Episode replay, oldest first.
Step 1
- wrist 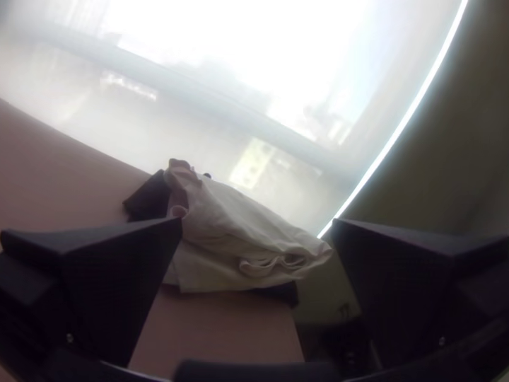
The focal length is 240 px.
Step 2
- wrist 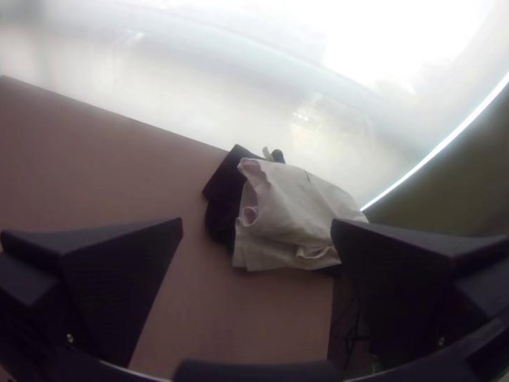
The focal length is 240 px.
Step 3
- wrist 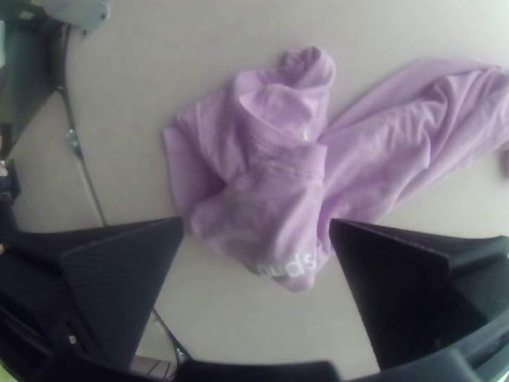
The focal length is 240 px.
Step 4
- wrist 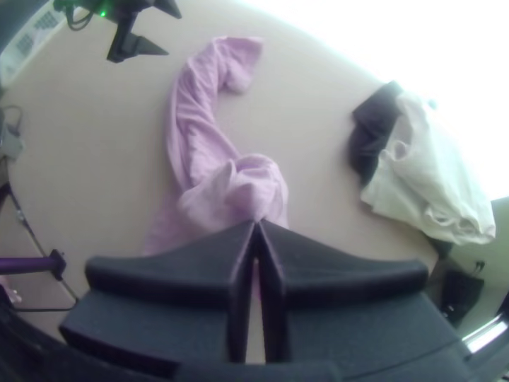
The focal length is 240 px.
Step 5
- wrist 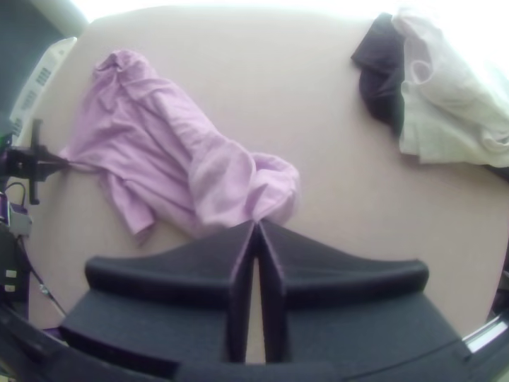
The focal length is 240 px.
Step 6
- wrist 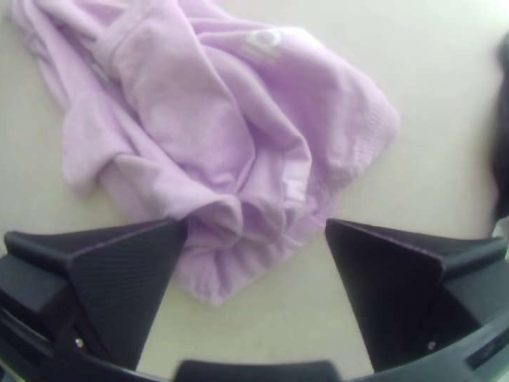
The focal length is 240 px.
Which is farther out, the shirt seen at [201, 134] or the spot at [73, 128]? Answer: spot at [73, 128]
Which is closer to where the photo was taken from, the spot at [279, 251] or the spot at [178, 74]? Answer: spot at [178, 74]
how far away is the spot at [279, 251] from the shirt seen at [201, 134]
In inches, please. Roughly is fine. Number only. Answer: 3
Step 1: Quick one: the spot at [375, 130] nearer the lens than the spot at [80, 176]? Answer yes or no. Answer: No
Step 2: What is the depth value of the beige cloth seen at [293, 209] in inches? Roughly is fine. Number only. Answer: 17
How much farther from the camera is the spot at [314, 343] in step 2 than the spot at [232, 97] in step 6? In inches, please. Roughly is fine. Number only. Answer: 13
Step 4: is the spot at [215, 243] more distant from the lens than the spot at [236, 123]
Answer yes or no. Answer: No
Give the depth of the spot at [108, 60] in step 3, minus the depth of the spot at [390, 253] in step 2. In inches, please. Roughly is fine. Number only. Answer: 6
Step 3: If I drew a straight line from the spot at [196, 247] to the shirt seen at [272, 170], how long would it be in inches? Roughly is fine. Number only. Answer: 6
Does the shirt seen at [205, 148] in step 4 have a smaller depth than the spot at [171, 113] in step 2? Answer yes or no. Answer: Yes
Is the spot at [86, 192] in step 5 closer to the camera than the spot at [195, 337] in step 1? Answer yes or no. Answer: No
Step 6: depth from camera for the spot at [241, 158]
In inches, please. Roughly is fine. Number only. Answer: 5
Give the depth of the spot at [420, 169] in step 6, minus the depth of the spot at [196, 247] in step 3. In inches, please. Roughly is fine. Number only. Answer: -5
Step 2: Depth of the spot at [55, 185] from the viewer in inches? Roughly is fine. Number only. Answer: 15
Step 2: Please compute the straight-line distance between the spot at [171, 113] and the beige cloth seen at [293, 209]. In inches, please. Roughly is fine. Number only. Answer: 19
